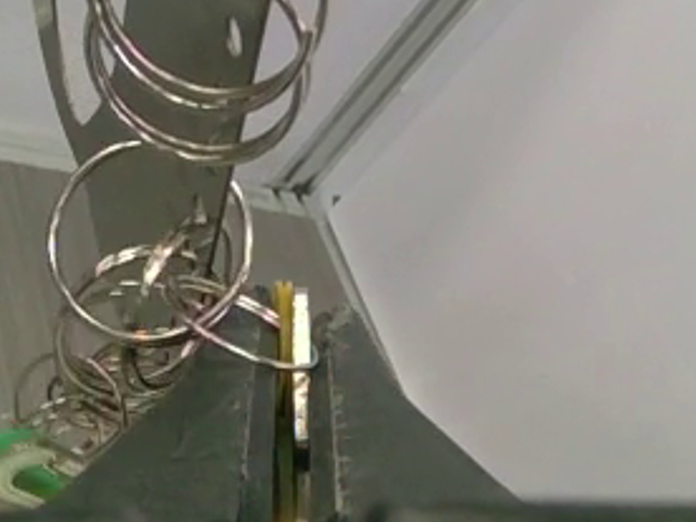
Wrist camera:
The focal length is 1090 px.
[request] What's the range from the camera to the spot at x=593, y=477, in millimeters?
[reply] 861 mm
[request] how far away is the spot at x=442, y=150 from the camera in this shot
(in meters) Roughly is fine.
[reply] 1.02 m
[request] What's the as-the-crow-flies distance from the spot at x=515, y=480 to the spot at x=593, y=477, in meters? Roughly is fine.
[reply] 0.08 m
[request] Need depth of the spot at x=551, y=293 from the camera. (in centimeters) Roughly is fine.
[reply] 91 cm
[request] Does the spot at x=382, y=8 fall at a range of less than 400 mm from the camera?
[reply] no
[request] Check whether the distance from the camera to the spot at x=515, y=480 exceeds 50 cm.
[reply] yes
